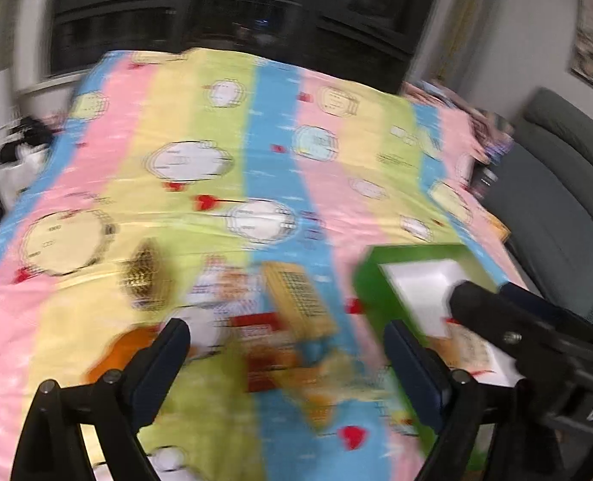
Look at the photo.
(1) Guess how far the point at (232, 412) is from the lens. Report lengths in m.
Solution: 0.18m
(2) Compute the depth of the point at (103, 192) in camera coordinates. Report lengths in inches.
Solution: 13in
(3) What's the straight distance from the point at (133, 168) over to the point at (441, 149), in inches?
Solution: 32in
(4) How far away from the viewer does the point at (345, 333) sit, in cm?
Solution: 27cm
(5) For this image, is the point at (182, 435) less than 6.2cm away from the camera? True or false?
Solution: false
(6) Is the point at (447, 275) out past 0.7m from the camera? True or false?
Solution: false
